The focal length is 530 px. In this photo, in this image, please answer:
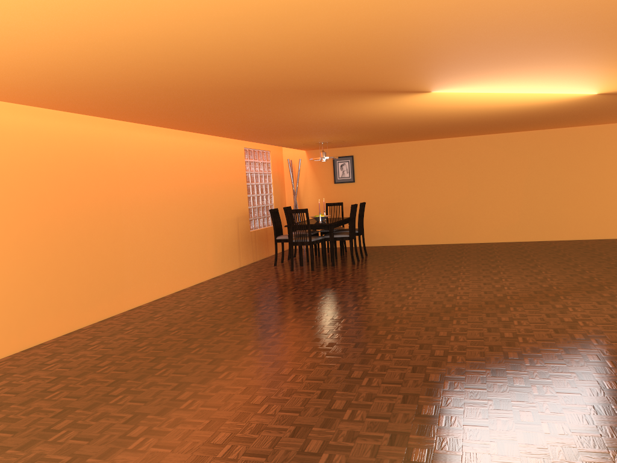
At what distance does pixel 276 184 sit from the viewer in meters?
9.09

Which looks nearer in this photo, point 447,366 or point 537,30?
point 537,30

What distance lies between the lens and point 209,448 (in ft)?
7.27

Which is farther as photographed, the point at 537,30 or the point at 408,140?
the point at 408,140

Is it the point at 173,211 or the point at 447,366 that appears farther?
the point at 173,211

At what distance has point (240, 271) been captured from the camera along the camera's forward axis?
7.20 metres

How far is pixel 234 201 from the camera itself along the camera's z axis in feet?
24.6

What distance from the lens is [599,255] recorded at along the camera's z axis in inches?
257

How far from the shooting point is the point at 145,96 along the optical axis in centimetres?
347

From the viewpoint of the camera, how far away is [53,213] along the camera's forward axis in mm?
4270

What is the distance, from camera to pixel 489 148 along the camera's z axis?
8441 mm

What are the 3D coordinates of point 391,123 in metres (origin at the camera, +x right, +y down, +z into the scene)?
(0.93, -1.21, 6.02)

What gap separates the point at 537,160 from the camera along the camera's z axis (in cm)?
825

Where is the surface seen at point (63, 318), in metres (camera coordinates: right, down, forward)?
(-1.99, 0.71, 4.33)

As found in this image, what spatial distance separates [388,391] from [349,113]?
9.53ft

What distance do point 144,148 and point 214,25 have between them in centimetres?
362

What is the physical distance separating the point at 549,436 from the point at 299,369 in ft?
4.65

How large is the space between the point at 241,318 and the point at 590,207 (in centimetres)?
614

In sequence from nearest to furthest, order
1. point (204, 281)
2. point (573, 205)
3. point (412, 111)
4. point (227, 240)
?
point (412, 111), point (204, 281), point (227, 240), point (573, 205)

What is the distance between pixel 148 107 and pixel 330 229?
359 centimetres

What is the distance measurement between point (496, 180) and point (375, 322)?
17.2 ft

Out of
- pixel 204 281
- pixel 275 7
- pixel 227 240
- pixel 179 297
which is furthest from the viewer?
pixel 227 240

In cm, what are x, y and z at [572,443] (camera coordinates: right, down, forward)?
(102, 82, 207)
